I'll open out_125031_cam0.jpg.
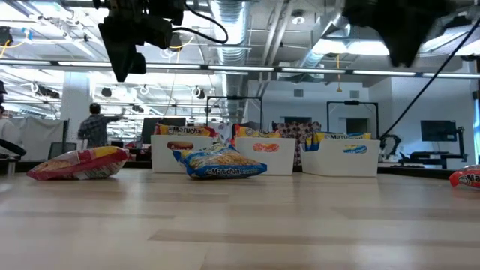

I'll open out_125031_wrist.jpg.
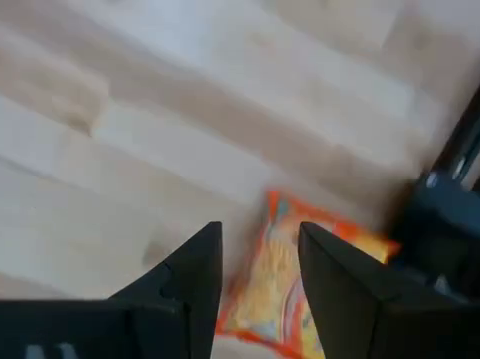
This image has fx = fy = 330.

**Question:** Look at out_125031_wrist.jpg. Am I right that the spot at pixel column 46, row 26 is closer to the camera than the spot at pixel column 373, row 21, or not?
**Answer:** yep

